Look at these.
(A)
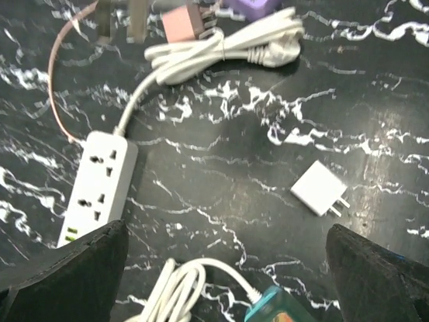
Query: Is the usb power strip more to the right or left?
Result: left
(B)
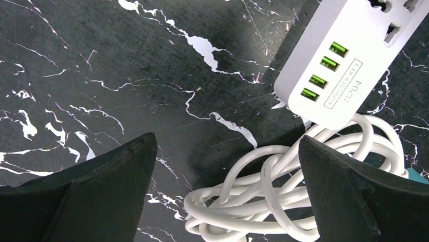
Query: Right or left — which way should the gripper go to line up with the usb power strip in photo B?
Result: right
